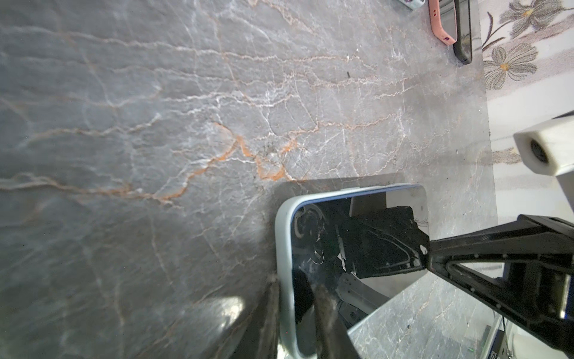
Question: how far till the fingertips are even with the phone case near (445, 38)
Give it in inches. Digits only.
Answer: 10.4

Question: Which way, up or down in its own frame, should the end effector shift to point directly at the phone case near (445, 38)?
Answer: up

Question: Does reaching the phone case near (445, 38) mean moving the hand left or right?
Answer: right

